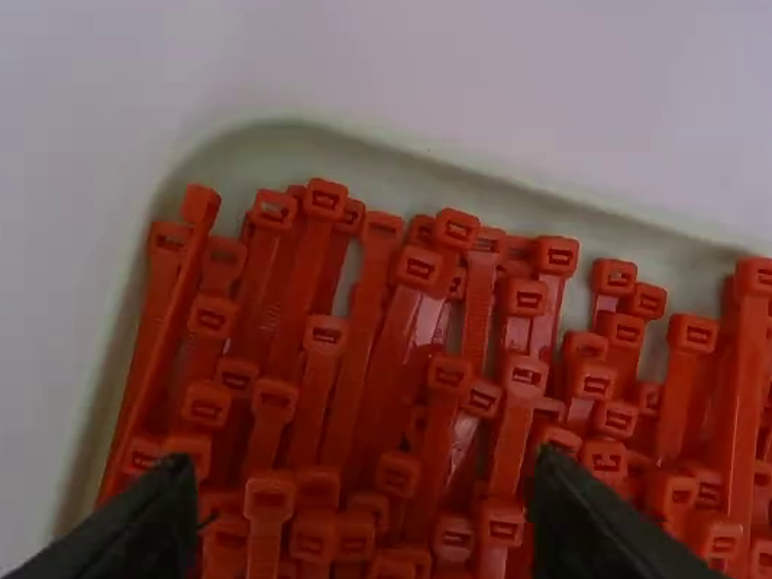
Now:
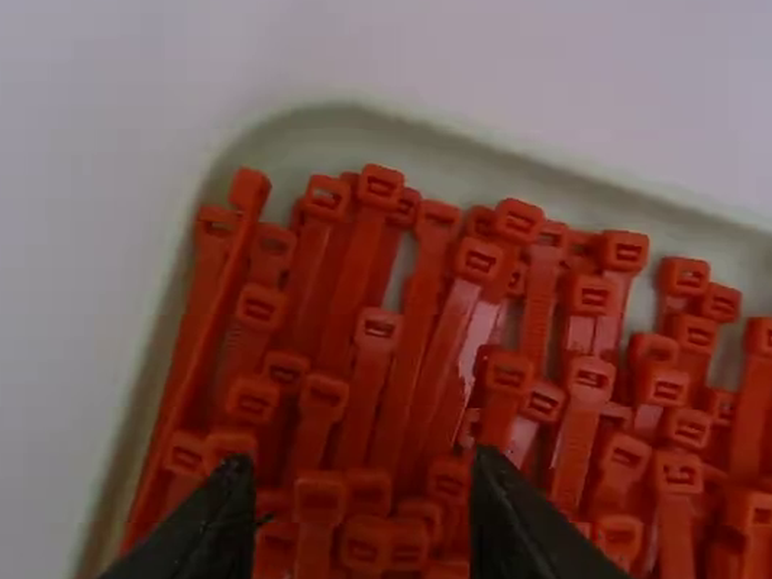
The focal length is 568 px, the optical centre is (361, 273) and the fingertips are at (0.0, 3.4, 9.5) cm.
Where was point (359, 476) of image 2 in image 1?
[309, 474]
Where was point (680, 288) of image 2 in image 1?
[609, 288]
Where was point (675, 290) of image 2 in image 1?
[605, 290]
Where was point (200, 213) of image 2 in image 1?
[153, 227]
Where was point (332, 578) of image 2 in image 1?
[283, 570]
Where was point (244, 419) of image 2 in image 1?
[199, 423]
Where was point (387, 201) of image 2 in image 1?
[332, 213]
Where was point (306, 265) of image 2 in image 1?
[256, 275]
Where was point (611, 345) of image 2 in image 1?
[547, 343]
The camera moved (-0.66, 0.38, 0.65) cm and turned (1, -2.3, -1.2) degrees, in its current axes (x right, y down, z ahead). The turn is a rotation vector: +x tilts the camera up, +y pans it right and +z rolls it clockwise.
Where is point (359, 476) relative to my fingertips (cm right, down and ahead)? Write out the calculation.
In image 1: (309, 474)
Lens distortion: small
Corrected for the turn = (309, 474) rotated by (-1, 2.3, 1.2) degrees = (327, 484)
Shift in x = 327 − 359 = -32 px
Pixels from centre = 327 − 361 = -34 px
Depth = (focal length × move right − pixels from centre × move ahead) ÷ shift = (568 × (-0.66) − (-34) × 0.65) ÷ (-32) = (-374.88 − (-22.1)) ÷ (-32) = -352.78 ÷ (-32) = 11.0 cm
Right of the camera = (x − centre x) × depth ÷ focal length = (359 − 361) × 11.0 ÷ 568 = 0.0 cm
Down from the camera = (y − centre y) × depth ÷ focal length = (476 − 273) × 11.0 ÷ 568 = 3.9 cm
Offset = (right, down, depth) − fingertips = (0.0, 3.9, 11.0) − (0.0, 3.4, 9.5) = (0.0, 0.5, 1.5) cm
Between the fingers? maybe
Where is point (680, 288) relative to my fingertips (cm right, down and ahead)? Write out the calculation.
In image 1: (609, 288)
Lens distortion: small
Corrected for the turn = (609, 288) rotated by (-1, 2.3, 1.2) degrees = (636, 304)
Shift in x = 636 − 680 = -44 px
Pixels from centre = 636 − 361 = 275 px
Depth = (focal length × move right − pixels from centre × move ahead) ÷ shift = (568 × (-0.66) − 275 × 0.65) ÷ (-44) = (-374.88 − 178.75) ÷ (-44) = -553.63 ÷ (-44) = 12.6 cm
Right of the camera = (x − centre x) × depth ÷ focal length = (680 − 361) × 12.6 ÷ 568 = 7.1 cm
Down from the camera = (y − centre y) × depth ÷ focal length = (288 − 273) × 12.6 ÷ 568 = 0.3 cm
Offset = (right, down, depth) − fingertips = (7.1, 0.3, 12.6) − (0.0, 3.4, 9.5) = (7.1, -3.1, 3.1) cm
Between the fingers? no
